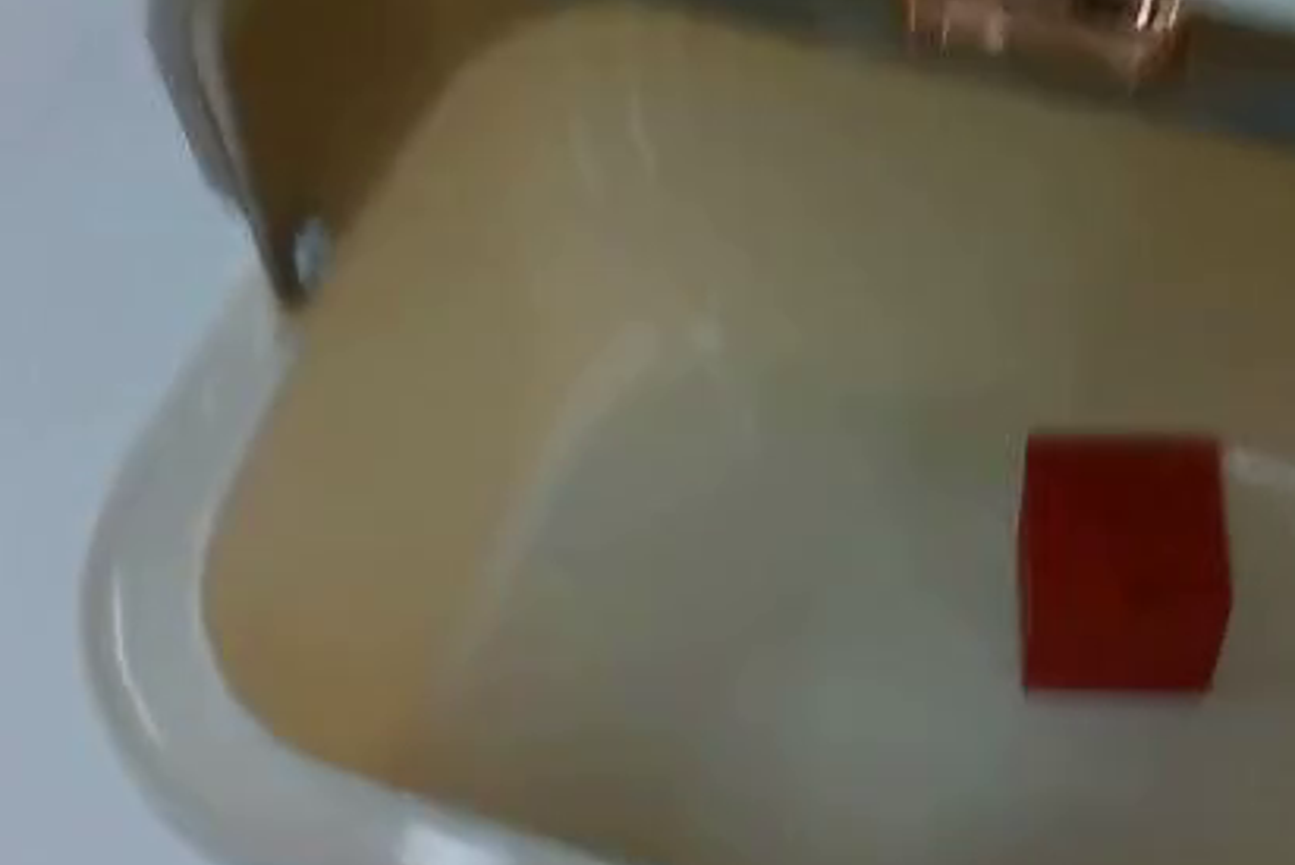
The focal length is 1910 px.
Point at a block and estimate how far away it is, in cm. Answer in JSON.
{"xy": [1120, 558], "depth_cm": 46.9}
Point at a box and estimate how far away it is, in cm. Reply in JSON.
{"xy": [168, 671], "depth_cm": 37.6}
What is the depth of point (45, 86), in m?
0.651
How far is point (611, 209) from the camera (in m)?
0.514
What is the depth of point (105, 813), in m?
0.501
